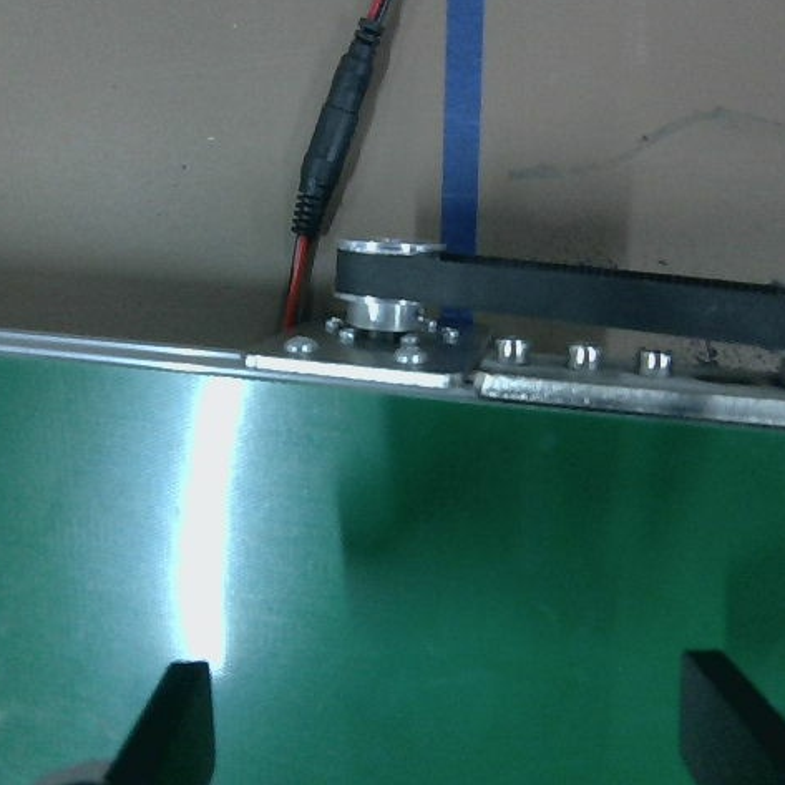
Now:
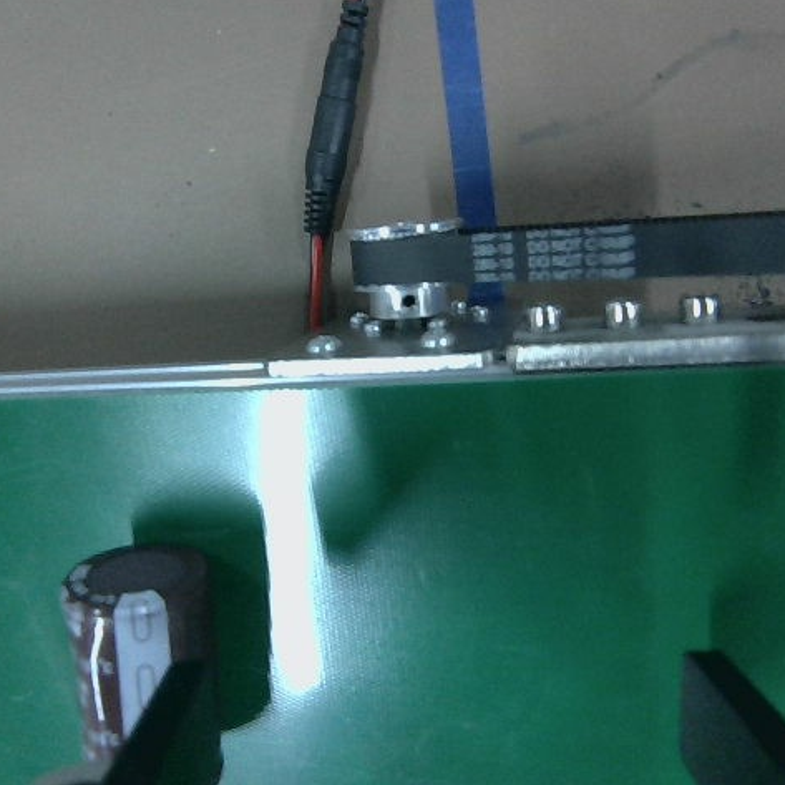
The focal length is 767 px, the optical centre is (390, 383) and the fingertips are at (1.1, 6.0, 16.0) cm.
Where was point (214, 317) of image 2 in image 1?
[190, 300]
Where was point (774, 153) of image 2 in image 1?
[737, 226]
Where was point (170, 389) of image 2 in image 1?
[145, 367]
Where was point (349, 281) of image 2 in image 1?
[328, 285]
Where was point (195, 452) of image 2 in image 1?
[160, 431]
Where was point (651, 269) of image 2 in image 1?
[614, 319]
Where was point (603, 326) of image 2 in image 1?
[564, 365]
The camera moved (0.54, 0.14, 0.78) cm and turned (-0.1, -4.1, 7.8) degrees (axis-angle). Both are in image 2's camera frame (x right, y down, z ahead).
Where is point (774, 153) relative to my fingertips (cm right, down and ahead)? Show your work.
Same point in image 1: (737, 226)
Lens distortion: small
With the camera's turn undone = (737, 226) rotated by (0.1, 4.1, -7.8) degrees = (780, 168)
Shift in y = 168 - 153 = 15 px
Pixels from centre = 168 - 383 = -215 px
Depth = (focal length * move down - pixels from centre * move ahead) / shift = (767 * 0.14 - (-215) * 0.78) / 15 = (107.38 - (-167.7)) / 15 = 275.08 / 15 = 18.3 cm
Right of the camera = (x - centre x) * depth / focal length = (774 - 390) * 18.3 / 767 = 9.2 cm
Down from the camera = (y - centre y) * depth / focal length = (153 - 383) * 18.3 / 767 = -5.5 cm
Offset = (right, down, depth) - fingertips = (9.2, -5.5, 18.3) - (1.1, 6.0, 16.0) = (8.1, -11.5, 2.3) cm
If I closed now, would that point be between the fingertips? no
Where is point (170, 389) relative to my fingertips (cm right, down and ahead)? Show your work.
Same point in image 1: (145, 367)
Lens distortion: small
With the camera's turn undone = (145, 367) rotated by (0.1, 4.1, -7.8) degrees = (204, 395)
Shift in x = 204 - 170 = 34 px
Pixels from centre = 204 - 390 = -186 px
Depth = (focal length * move right - pixels from centre * move ahead) / shift = (767 * 0.54 - (-186) * 0.78) / 34 = (414.18 - (-145.08)) / 34 = 559.26 / 34 = 16.4 cm
Right of the camera = (x - centre x) * depth / focal length = (170 - 390) * 16.4 / 767 = -4.7 cm
Down from the camera = (y - centre y) * depth / focal length = (389 - 383) * 16.4 / 767 = 0.1 cm
Offset = (right, down, depth) - fingertips = (-4.7, 0.1, 16.4) - (1.1, 6.0, 16.0) = (-5.8, -5.9, 0.4) cm
If I closed now, would that point be between the fingertips? no
